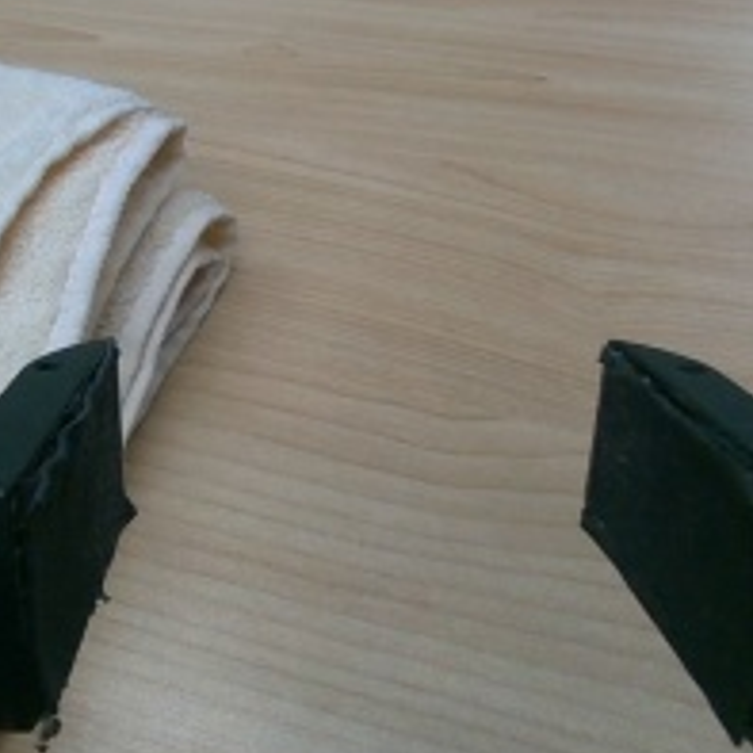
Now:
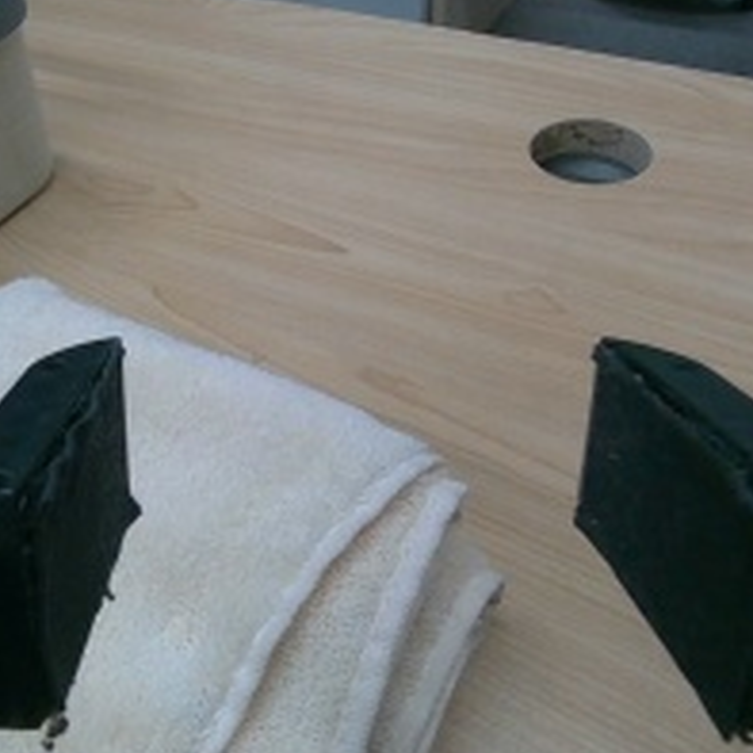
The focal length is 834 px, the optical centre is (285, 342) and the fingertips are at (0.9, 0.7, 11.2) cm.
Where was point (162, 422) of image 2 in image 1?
out of view
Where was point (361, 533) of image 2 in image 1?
[76, 151]
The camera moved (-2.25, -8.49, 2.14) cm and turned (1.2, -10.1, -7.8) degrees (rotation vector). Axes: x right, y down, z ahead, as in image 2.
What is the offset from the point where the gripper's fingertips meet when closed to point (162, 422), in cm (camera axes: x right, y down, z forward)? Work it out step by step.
Same point in image 1: out of view, so can't triangulate
Estimated depth ≈ 20.1 cm
Right of the camera = (x − centre x) × depth ÷ focal length = (162 − 285) × 20.1 ÷ 834 = -3.0 cm
Down from the camera = (y − centre y) × depth ÷ focal length = (422 − 342) × 20.1 ÷ 834 = 1.9 cm
Offset = (right, down, depth) − fingertips = (-3.0, 1.9, 20.1) − (0.9, 0.7, 11.2) = (-3.9, 1.2, 8.9) cm
Between the fingers? no
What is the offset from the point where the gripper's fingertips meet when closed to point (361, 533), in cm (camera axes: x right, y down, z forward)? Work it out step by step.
Same point in image 1: (76, 151)
Lens distortion: small
Corrected for the turn = (76, 151) rotated by (-1.2, 10.1, 7.8) degrees = (253, 158)
Parallax in y = 158 − 533 = -375 px
Pixels from centre = 158 − 342 = -184 px
Depth = (focal length × move down − pixels from centre × move ahead) ÷ parallax = (834 × (-8.49) − (-184) × 2.14) ÷ (-375) = (-7080.66 − (-393.76)) ÷ (-375) = -6686.9 ÷ (-375) = 17.8 cm
Right of the camera = (x − centre x) × depth ÷ focal length = (361 − 285) × 17.8 ÷ 834 = 1.6 cm
Down from the camera = (y − centre y) × depth ÷ focal length = (533 − 342) × 17.8 ÷ 834 = 4.1 cm
Offset = (right, down, depth) − fingertips = (1.6, 4.1, 17.8) − (0.9, 0.7, 11.2) = (0.7, 3.4, 6.6) cm
Between the fingers? no
